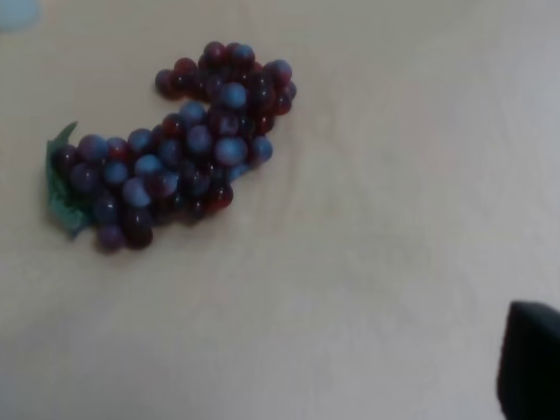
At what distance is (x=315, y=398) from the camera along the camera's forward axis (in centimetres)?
36.5

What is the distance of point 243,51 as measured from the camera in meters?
0.495

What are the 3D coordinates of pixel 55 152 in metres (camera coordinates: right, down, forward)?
(-0.149, -0.038, 0.432)

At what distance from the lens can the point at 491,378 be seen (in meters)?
0.368

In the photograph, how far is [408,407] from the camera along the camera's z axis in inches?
14.21

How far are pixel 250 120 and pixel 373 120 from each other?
9.9 cm

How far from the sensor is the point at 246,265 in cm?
41.7

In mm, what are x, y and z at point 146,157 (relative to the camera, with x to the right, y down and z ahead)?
(-86, -33, 414)

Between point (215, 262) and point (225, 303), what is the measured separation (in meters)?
0.031

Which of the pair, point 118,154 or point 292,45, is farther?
point 292,45

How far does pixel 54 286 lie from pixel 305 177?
0.596ft

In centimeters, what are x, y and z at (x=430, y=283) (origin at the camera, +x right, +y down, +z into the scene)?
(9.4, 4.6, 40.5)

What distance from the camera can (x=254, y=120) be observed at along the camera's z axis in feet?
1.471

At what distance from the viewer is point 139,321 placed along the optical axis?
39.8 centimetres

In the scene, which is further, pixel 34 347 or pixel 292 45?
pixel 292 45

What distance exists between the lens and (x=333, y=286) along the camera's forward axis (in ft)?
1.333

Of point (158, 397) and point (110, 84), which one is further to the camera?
point (110, 84)

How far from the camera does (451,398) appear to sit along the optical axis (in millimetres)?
363

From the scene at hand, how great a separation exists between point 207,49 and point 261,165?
0.109 metres

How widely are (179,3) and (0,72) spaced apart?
160 mm

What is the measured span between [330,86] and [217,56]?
0.090m
